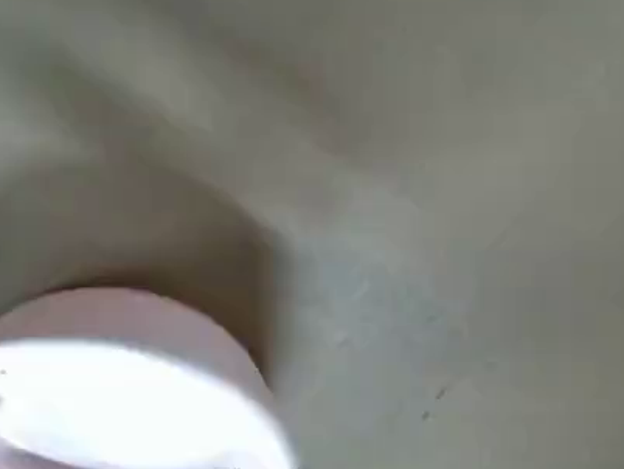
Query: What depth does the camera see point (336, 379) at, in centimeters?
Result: Point (336, 379) sits about 20.3 cm away.
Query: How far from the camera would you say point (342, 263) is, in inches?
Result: Depth: 7.1 in.
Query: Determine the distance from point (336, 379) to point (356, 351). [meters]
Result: Around 0.014 m.
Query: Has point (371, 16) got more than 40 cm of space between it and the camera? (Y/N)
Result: N
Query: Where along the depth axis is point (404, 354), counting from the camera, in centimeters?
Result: Approximately 20.0 cm.
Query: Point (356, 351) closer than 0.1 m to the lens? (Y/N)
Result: N
